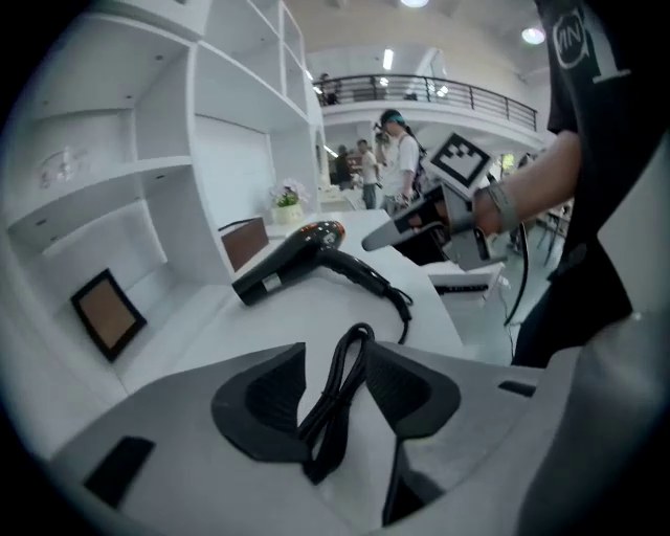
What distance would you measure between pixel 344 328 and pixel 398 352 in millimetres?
130

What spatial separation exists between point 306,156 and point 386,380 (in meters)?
0.95

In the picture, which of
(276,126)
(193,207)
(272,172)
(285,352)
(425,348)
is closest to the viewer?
(285,352)

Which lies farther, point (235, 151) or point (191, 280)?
point (235, 151)

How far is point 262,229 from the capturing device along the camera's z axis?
1.572ft

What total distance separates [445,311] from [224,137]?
2.776ft

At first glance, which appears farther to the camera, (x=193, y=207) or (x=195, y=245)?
(x=195, y=245)

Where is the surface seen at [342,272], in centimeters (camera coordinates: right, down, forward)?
(1.1, 1.0, 25.8)

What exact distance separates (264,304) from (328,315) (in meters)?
0.11

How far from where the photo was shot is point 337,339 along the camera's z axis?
17.9 cm

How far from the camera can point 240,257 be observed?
0.37 meters

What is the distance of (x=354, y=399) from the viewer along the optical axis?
118mm

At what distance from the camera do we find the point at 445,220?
157 millimetres

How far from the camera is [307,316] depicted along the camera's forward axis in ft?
0.71

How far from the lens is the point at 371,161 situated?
9.540ft

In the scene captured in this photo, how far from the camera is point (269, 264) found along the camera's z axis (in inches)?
9.88

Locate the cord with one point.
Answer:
(341, 381)

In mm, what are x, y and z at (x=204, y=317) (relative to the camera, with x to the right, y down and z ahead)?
(-229, 90, 222)
